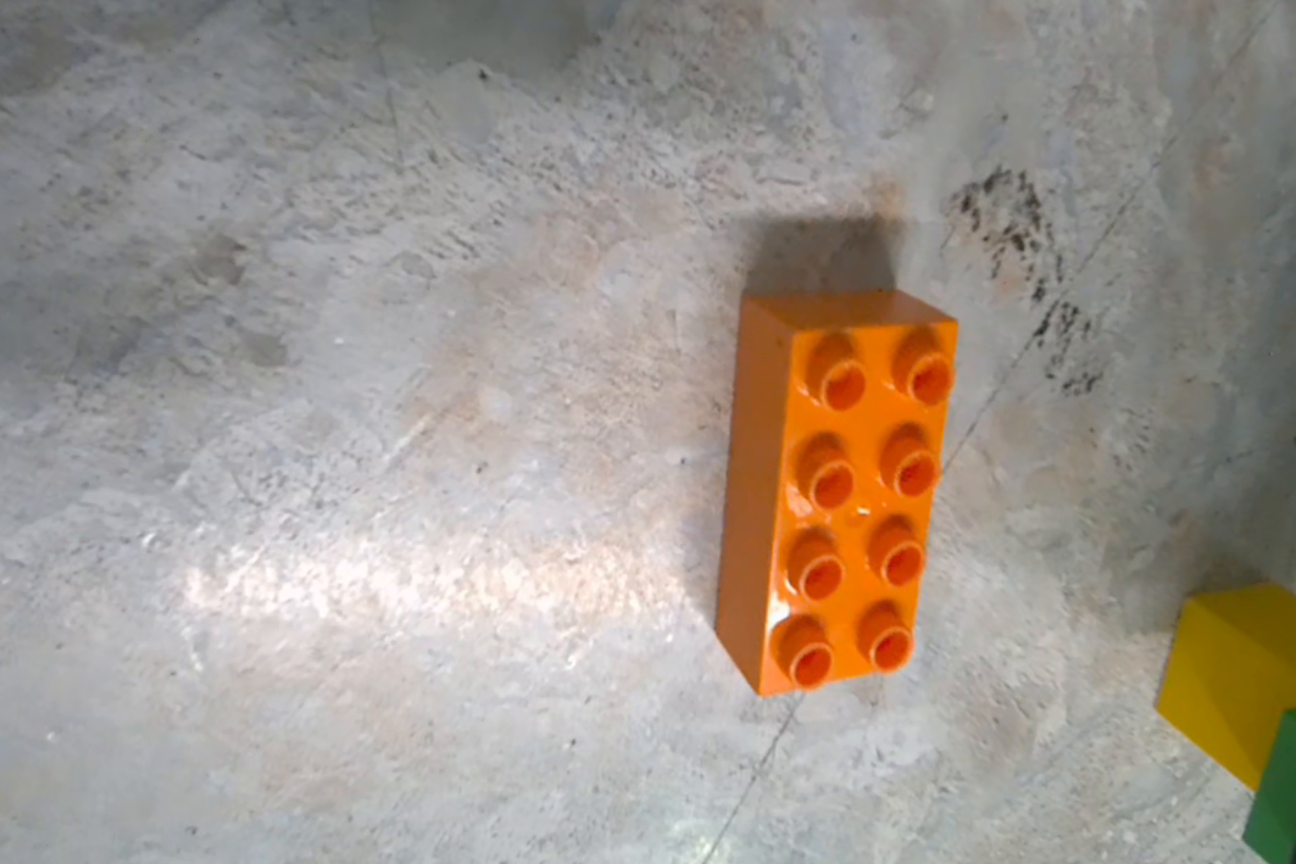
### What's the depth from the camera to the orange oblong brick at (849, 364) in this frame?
I'd estimate 15 centimetres.

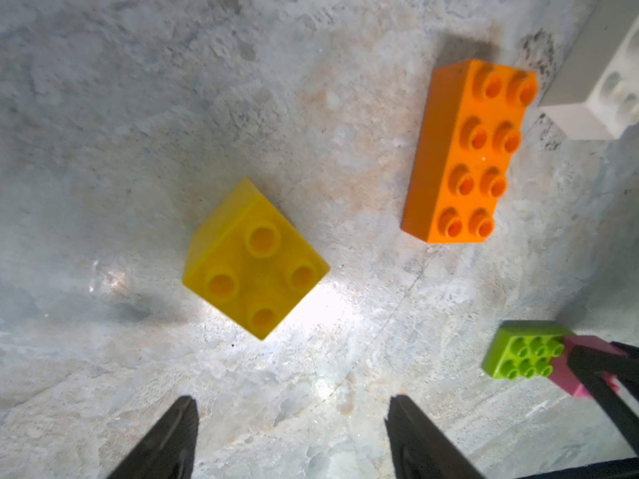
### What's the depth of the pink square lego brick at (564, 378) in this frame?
I'd estimate 19 centimetres.

